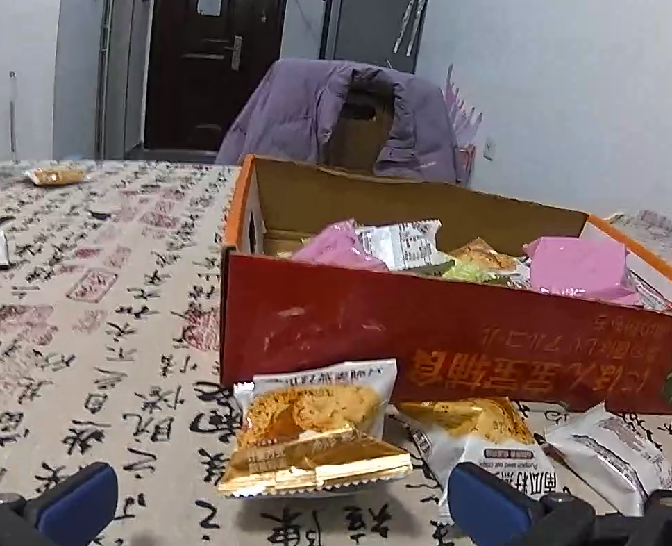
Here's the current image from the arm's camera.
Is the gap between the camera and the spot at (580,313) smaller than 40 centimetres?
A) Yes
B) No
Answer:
A) Yes
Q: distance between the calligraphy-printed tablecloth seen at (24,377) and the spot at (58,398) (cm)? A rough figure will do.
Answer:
3 centimetres
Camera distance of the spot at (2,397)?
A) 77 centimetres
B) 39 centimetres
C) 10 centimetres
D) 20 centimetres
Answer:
D) 20 centimetres
